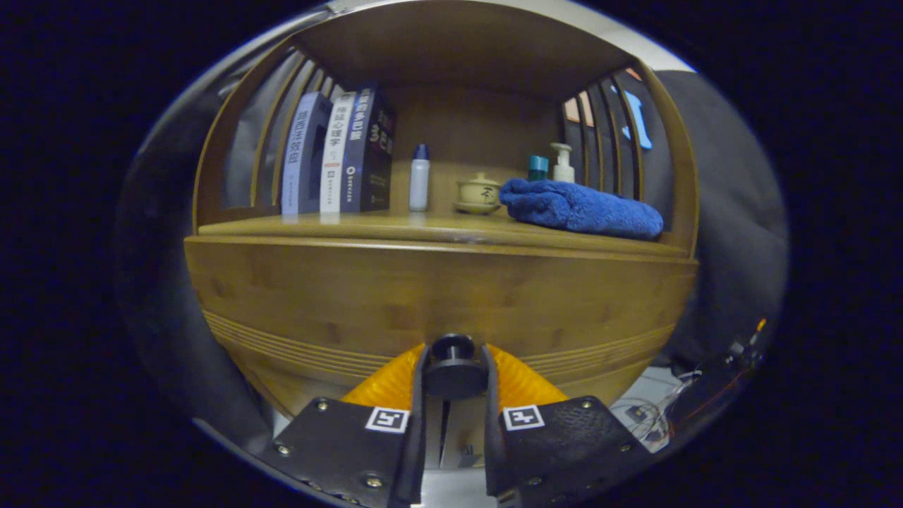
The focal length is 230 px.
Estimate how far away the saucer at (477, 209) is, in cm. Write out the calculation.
Real size ~ 7.2 cm
Opposite edges: (455, 207), (498, 208)
Apparent size = sqrt((498 - 455)**2 + (208 - 207)**2) = 43 px
Depth = focal length * real size / apparent size = 230 * 7.2 / 43 = 38.5 cm
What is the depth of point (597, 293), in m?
0.14
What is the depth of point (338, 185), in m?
0.29
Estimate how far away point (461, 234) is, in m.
0.13
